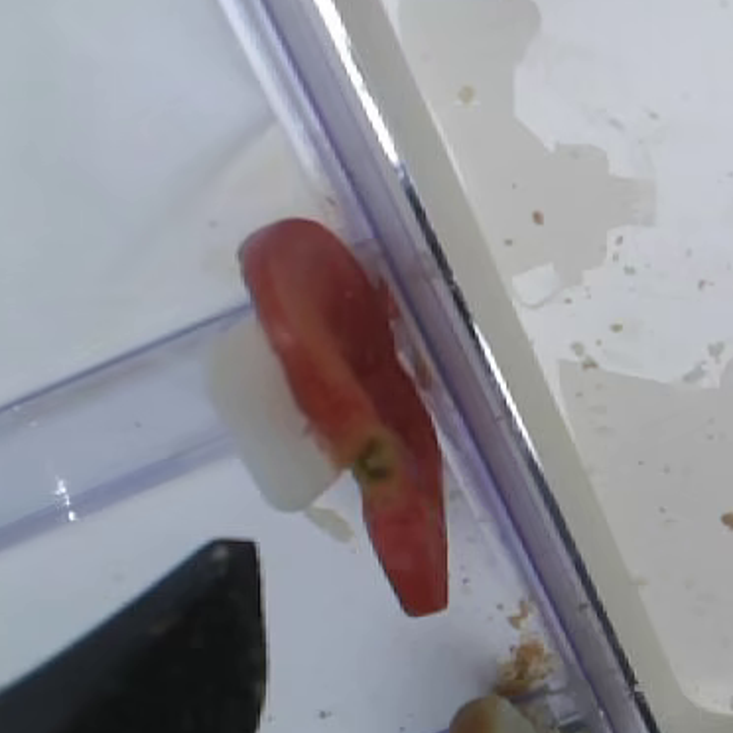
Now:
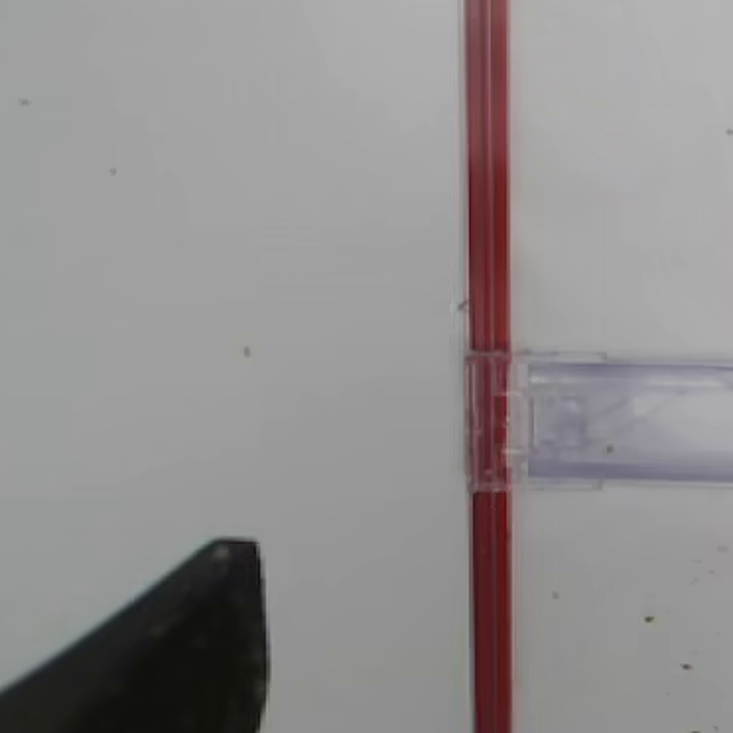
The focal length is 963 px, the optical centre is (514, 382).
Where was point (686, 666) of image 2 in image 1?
hidden
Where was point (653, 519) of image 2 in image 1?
[34, 578]
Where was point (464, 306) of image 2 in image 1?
out of view
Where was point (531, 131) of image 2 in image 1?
out of view
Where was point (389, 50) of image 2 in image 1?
out of view
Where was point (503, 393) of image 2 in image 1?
out of view
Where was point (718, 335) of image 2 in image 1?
out of view
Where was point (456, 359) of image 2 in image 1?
out of view
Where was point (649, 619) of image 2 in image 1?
hidden
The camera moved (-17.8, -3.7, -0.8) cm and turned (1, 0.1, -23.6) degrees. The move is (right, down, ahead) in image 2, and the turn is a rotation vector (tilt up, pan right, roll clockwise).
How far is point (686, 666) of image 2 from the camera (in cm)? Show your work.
Same point in image 1: hidden, so can't triangulate
Depth by eye ≈ 28.1 cm
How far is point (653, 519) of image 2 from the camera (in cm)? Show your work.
Same point in image 1: (34, 578)
Lens distortion: small
Corrected for the turn = (34, 578) rotated by (-1, -0.1, 23.6) degrees = (-11, 385)
Parallax in x = -11 - 653 = -664 px
Pixels from centre = -11 - 514 = -525 px
Depth = (focal length × move right - pixels from centre × move ahead) / parallax = (963 × (-17.8) - (-525) × (-0.8)) / (-664) = (-17141.4 - 420) / (-664) = -17561.4 / (-664) = 26.4 cm
